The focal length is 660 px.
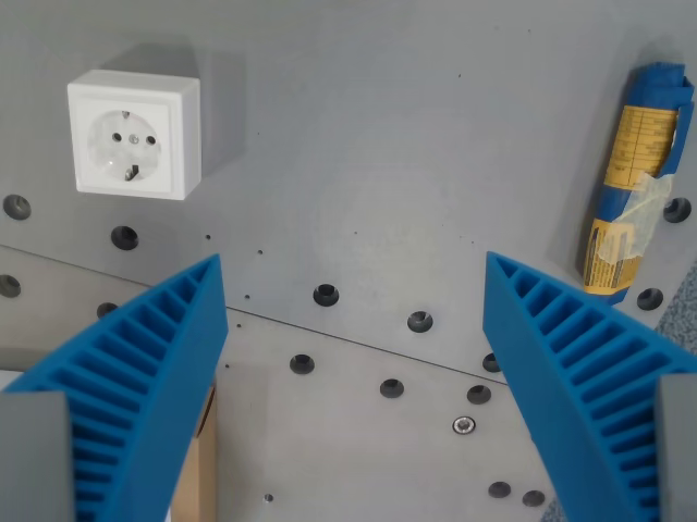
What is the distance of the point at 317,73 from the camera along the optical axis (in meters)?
0.395

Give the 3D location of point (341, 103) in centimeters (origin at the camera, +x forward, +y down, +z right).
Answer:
(40.3, -10.0, -0.7)

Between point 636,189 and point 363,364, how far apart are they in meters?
0.220

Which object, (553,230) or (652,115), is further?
(553,230)

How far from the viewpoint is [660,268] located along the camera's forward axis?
453mm

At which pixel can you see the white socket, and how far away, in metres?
[133,134], 0.378 metres

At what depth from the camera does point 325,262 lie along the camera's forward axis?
1.477 ft

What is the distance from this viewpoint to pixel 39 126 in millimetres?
410

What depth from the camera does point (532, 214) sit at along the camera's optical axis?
1.427 feet

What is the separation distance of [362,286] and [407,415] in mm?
117

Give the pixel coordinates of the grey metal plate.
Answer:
(382,163)

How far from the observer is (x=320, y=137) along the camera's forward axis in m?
0.412

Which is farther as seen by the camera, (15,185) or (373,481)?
(373,481)

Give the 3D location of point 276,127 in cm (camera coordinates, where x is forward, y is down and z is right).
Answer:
(40.9, -8.7, -4.7)

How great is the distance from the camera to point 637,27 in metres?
0.384

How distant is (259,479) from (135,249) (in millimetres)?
216

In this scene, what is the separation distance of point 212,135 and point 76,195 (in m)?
0.100

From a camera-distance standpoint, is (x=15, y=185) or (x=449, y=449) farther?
(x=449, y=449)

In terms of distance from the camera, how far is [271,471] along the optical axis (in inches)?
20.91
